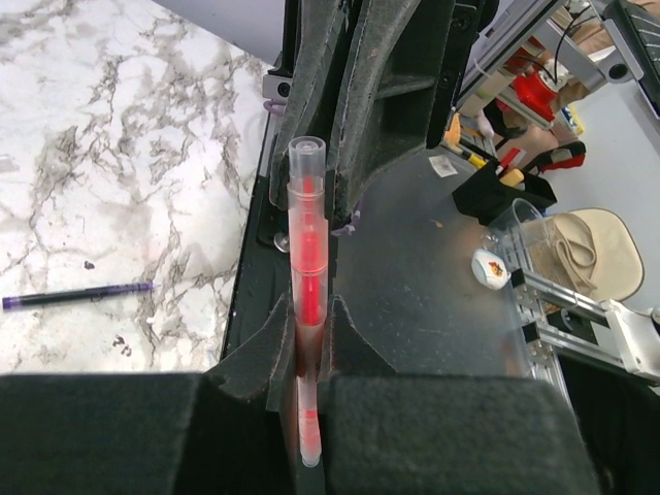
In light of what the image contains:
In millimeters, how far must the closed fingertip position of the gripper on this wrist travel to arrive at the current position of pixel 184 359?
283

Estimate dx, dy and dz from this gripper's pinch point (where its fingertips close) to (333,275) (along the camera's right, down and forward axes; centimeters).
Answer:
(0.7, 1.2, 38.4)

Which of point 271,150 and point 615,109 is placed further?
point 615,109

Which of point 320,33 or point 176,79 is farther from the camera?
point 176,79

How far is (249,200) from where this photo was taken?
0.520 meters

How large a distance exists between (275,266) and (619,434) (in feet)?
2.740

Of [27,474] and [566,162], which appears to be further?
[566,162]

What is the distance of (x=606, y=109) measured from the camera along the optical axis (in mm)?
2724

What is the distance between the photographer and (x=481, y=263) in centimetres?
69.4

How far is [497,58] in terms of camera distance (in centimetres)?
67.5

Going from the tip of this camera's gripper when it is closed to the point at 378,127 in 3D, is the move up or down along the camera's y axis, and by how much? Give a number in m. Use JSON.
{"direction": "up", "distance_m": 0.062}

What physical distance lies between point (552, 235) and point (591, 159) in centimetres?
171.3

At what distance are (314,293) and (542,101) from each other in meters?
1.487

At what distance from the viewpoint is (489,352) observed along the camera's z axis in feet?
2.061

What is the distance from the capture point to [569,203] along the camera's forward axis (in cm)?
254.2

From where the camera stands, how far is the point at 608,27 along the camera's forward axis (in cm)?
47.4

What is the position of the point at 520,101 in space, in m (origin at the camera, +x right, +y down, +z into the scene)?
(0.601, -0.485, 1.290)

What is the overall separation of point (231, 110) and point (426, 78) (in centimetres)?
50.0

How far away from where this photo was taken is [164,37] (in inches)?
22.95

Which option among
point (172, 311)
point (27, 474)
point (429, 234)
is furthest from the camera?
point (429, 234)

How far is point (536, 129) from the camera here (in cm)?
174.9

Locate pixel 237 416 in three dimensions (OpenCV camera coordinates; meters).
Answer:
(-0.011, 0.018, 0.045)

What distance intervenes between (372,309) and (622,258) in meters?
1.111

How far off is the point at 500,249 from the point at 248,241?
524mm

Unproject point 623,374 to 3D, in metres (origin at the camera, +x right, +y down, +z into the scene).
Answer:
(0.575, 0.243, 0.793)

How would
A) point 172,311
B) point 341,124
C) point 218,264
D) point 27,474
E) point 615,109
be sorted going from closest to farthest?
1. point 27,474
2. point 341,124
3. point 172,311
4. point 218,264
5. point 615,109

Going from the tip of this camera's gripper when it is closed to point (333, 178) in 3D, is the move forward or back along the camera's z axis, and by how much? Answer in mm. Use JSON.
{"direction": "back", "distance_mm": 59}
